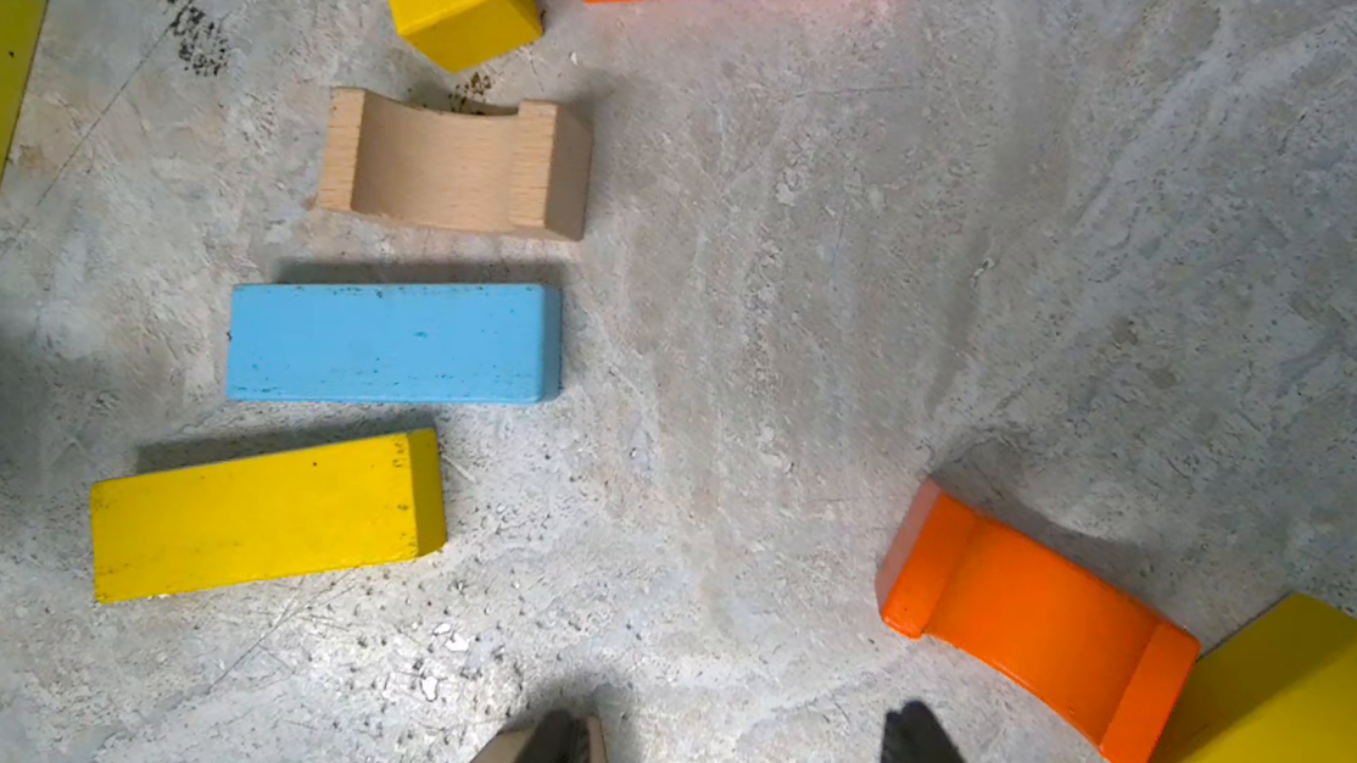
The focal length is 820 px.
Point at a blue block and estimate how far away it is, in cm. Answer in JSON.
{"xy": [325, 343], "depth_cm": 21.4}
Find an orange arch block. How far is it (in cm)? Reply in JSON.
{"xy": [976, 586], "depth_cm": 19.0}
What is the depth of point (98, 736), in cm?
22.5
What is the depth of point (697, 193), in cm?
22.2
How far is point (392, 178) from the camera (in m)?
0.213
